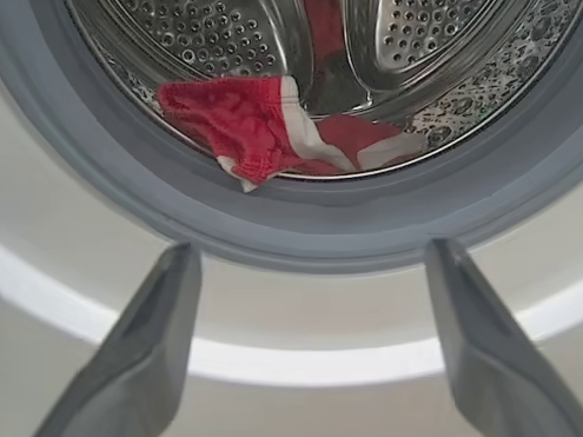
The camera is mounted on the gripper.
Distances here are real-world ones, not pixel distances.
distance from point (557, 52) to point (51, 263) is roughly 29 centimetres
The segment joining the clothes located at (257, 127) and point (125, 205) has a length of 9 centimetres.
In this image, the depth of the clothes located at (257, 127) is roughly 33 centimetres.
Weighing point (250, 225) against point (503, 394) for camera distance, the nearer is point (503, 394).
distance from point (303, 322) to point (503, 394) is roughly 27 centimetres
